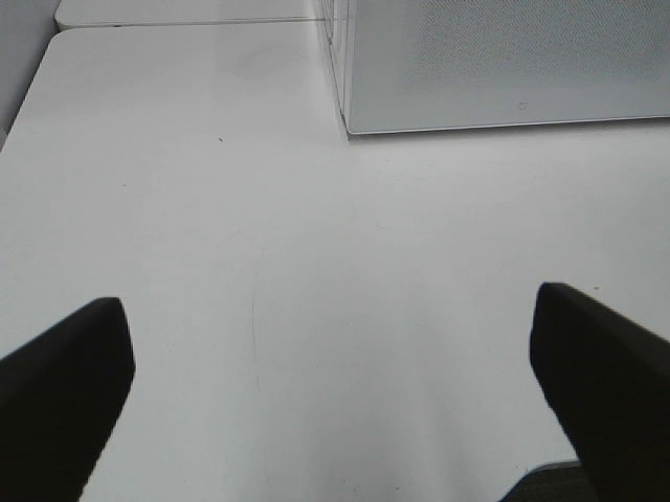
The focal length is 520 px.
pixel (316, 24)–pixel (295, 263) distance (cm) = 39
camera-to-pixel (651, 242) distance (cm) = 46
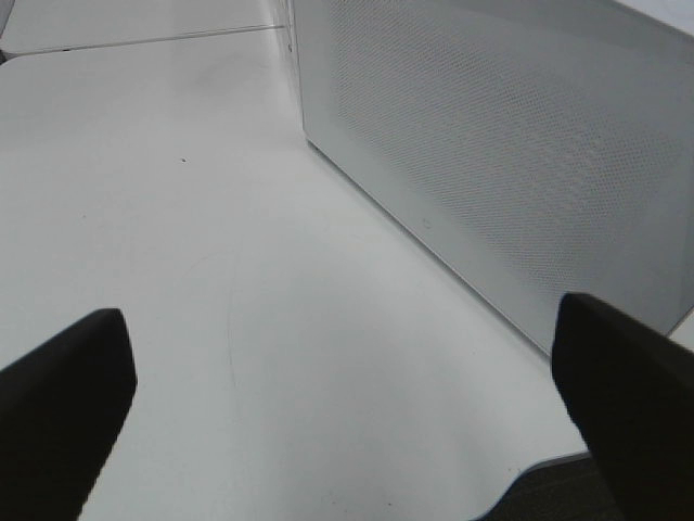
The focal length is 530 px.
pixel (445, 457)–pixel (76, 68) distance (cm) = 61
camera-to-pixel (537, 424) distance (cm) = 37
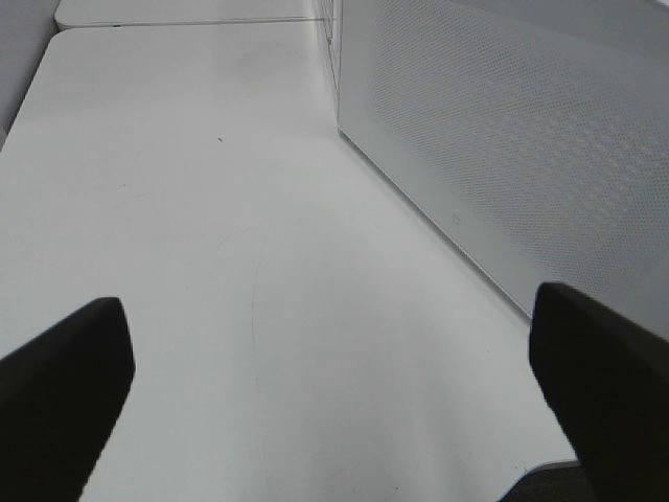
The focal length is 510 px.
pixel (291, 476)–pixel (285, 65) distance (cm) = 46
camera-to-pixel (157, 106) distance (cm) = 57
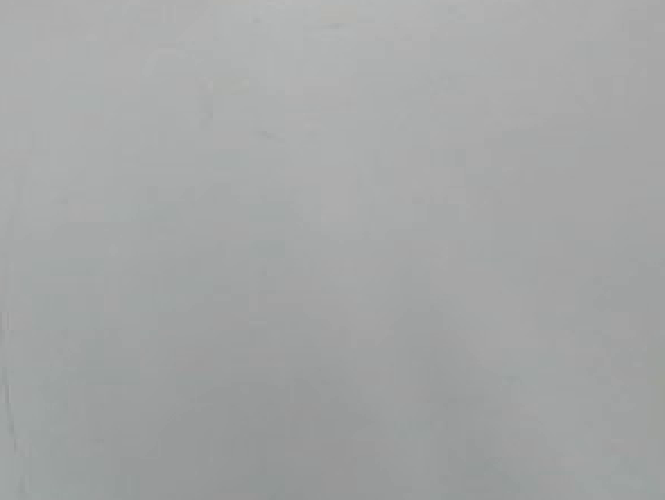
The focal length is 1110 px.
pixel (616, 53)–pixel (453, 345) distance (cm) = 18
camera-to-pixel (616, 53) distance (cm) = 52
